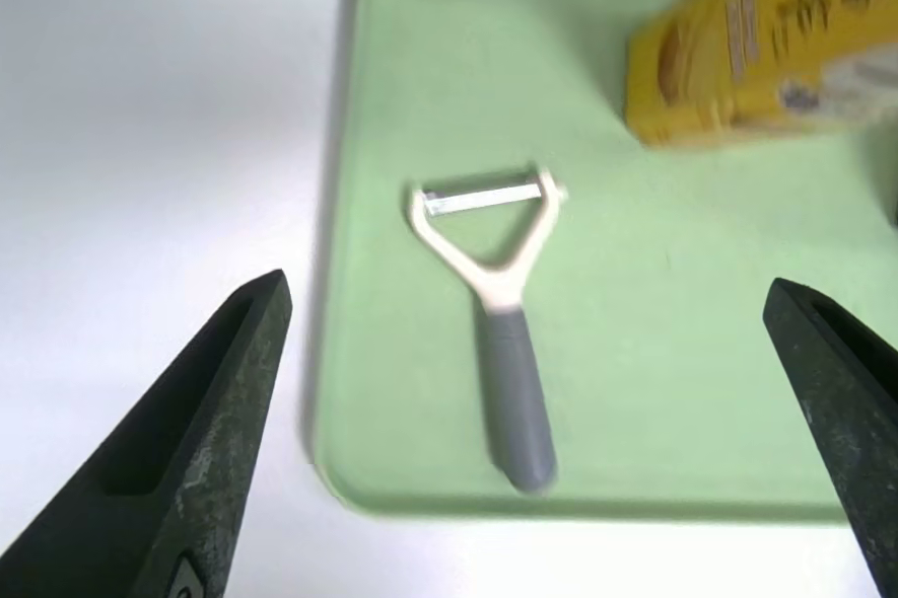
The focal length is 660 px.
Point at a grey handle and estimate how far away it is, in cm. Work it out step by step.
Location: (510, 372)
Opposite edges: (497, 313), (531, 493)
Span in the image = √((531 - 497)² + (493 - 313)²) = 183 px
Physical span ≈ 8.3 cm
Depth = focal length × physical span / span in the image = 660 × 8.3 / 183 = 29.9 cm
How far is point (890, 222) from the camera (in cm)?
34.7
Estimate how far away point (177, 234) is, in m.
0.268
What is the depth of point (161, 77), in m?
0.261
